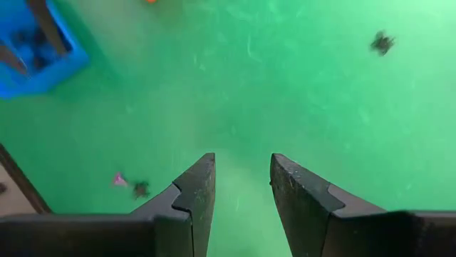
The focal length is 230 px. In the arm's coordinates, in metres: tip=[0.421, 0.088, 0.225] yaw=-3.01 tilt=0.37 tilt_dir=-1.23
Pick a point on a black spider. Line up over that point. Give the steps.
Black spider: at (382, 43)
Going straight down, the gripper lands at: (247, 141)
Offset right in the image ≈ 0.199 m
Offset up in the image ≈ 0.145 m
Image right, in the arm's axes = (cos(yaw), sin(yaw)) = (cos(-3.01), sin(-3.01)) = (-0.991, -0.131)
Image up, in the arm's axes = (-sin(yaw), cos(yaw)) = (0.131, -0.991)
Move = offset right × image right + offset up × image up = 0.199 × (-0.991, -0.131) + 0.145 × (0.131, -0.991) = (-0.178, -0.170) m
Goal = tip + move = (0.421, 0.088) + (-0.178, -0.170) = (0.243, -0.082) m
Length of the move = √((-0.178)² + (-0.170)²) = 0.246 m
Lined up before the move (within 0.02 m)? 0.246 ≥ 0.02, so no
